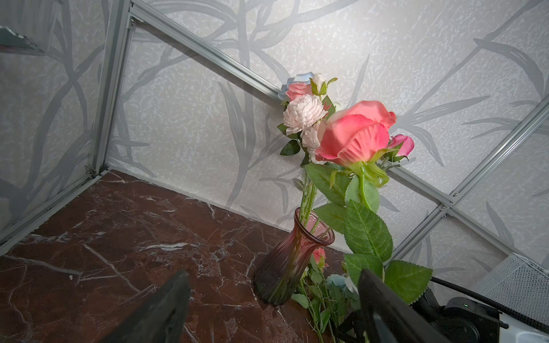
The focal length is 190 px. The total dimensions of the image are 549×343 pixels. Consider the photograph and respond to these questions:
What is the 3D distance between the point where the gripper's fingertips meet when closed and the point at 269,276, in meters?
0.396

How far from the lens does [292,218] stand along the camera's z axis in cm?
76.0

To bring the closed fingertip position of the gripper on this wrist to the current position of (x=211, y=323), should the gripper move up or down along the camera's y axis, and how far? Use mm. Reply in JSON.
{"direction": "down", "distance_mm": 224}

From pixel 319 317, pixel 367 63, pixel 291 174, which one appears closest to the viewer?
pixel 319 317

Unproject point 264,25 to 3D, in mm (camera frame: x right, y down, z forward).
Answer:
(-24, -339, 481)

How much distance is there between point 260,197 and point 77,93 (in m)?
0.529

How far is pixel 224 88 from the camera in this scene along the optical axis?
1.739 ft

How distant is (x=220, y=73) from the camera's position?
0.514 m

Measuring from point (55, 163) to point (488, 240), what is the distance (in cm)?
125.6

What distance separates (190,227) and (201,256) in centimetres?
8.7

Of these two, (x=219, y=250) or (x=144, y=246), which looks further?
(x=219, y=250)

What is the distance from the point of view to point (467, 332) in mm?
294

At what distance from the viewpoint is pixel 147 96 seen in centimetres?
51.3

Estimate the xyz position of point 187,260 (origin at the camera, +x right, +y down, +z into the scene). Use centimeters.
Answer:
(-20.0, 19.3, 44.4)

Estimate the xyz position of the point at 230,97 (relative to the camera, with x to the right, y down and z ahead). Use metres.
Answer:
(-0.122, -0.194, 0.542)

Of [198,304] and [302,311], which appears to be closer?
[198,304]

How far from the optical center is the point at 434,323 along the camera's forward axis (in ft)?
1.090

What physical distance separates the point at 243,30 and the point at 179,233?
50.3 cm

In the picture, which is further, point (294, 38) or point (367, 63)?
point (367, 63)

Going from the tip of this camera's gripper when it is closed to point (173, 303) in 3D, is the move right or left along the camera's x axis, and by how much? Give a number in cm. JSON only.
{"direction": "left", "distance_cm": 4.1}

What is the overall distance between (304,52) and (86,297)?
65.7cm

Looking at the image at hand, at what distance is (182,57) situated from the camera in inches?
19.12

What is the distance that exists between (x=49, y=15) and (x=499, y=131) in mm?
1239

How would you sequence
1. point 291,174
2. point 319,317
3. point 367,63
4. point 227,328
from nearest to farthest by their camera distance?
point 227,328 < point 319,317 < point 367,63 < point 291,174

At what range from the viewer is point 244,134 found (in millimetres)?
595

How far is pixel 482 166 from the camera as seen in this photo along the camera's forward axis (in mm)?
739

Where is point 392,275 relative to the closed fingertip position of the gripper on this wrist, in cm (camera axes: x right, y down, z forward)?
(10.9, 3.8, 8.1)
